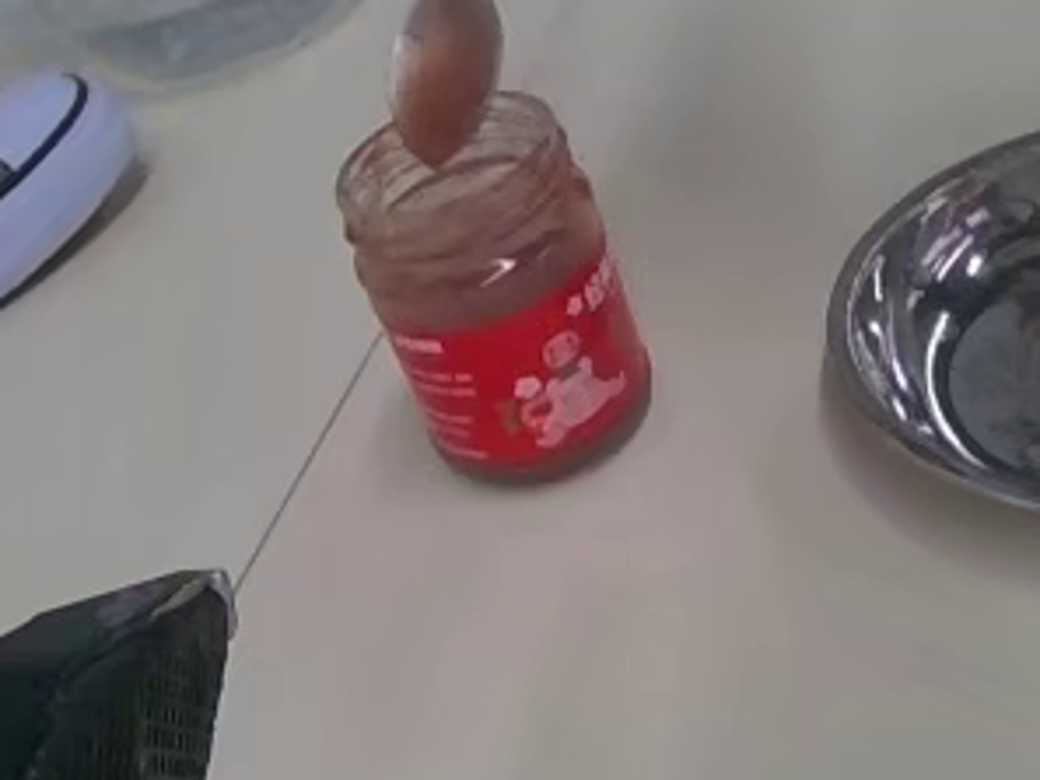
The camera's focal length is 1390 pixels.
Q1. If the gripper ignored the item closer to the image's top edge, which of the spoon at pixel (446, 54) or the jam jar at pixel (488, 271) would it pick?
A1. the jam jar

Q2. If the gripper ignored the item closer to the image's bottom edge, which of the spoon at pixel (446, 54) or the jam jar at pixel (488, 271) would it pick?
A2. the spoon

